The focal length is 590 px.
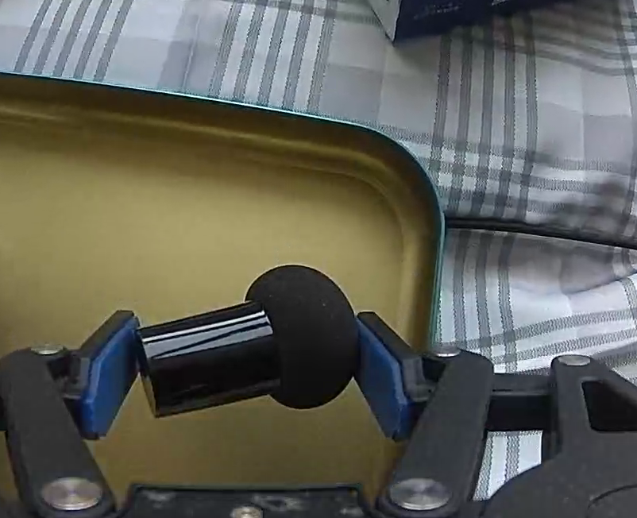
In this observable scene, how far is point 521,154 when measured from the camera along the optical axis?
25.3cm

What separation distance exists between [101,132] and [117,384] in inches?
6.51

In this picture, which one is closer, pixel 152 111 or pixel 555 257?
pixel 152 111

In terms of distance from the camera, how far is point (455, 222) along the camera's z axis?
252 millimetres

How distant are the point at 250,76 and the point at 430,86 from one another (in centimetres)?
8.1

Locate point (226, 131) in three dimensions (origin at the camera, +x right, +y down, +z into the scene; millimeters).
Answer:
(-38, -53, 242)

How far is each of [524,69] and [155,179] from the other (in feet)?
0.587

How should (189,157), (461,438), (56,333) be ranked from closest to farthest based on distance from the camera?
(461,438) → (56,333) → (189,157)

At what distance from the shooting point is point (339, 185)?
24.8 cm

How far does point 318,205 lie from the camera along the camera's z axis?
0.246m

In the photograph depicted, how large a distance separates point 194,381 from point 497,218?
0.173m

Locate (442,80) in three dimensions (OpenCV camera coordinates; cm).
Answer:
(5.7, -7.9, 25.8)

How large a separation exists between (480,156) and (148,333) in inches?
7.02

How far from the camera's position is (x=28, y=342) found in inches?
8.70

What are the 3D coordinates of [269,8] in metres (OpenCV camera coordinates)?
(-0.021, -0.116, 0.259)

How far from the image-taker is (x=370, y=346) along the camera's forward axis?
0.123m

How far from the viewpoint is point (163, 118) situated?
0.239 m

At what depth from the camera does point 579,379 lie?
0.088m

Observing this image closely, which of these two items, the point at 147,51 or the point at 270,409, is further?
the point at 147,51

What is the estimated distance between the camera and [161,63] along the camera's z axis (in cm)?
25.0

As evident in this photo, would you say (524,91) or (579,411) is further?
(524,91)

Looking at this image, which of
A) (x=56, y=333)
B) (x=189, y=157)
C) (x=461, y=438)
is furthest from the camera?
(x=189, y=157)

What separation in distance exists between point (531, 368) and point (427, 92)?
127mm
